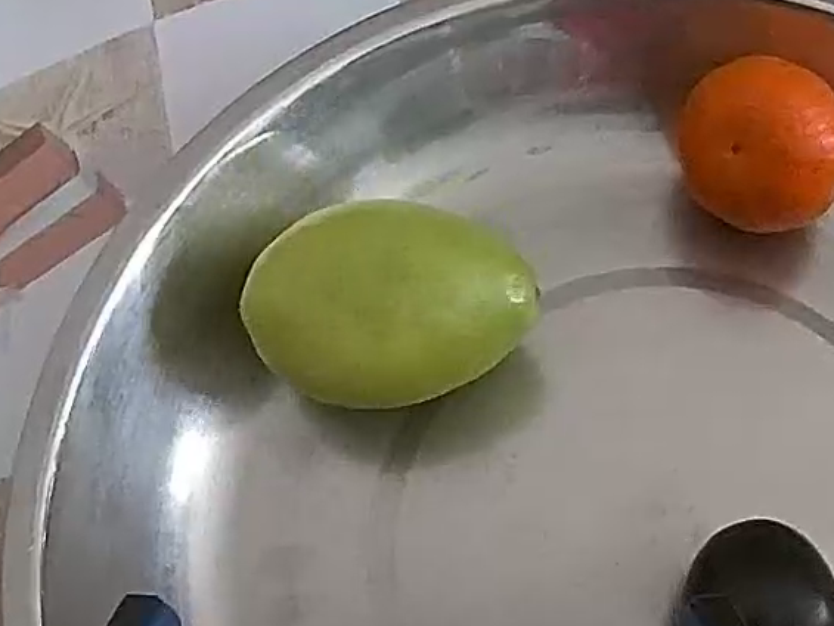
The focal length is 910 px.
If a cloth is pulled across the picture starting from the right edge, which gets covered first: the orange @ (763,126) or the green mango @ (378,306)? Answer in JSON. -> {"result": "the orange"}
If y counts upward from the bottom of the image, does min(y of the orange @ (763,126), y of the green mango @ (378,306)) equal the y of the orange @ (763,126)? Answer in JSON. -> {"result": "no"}
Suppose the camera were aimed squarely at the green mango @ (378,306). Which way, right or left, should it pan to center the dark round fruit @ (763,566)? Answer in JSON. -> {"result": "right"}
